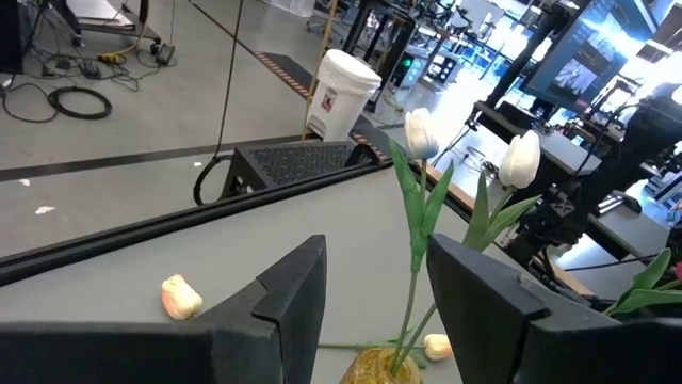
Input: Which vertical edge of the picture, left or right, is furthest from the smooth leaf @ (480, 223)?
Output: Left.
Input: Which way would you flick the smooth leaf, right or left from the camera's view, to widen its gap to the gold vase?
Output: Right.
